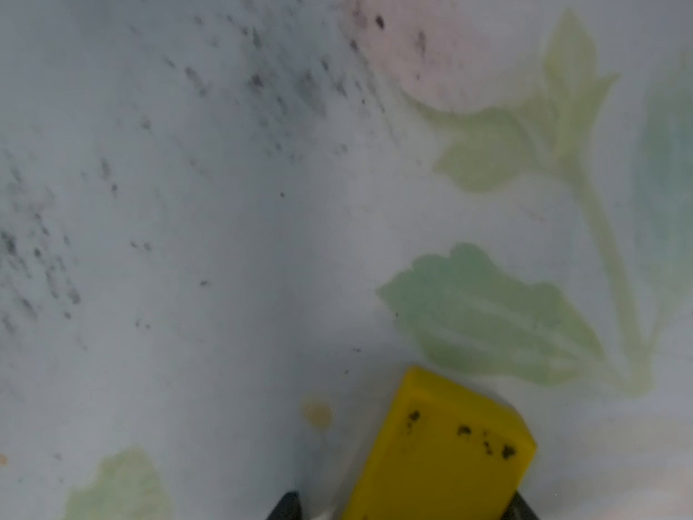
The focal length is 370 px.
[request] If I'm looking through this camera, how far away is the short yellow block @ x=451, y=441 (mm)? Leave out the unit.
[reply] 75
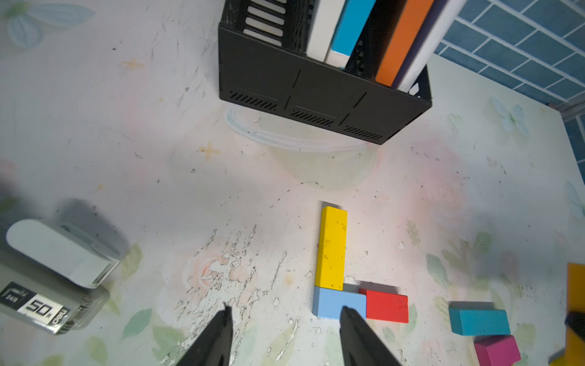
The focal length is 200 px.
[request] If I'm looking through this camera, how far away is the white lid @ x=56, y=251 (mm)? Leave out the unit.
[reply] 159
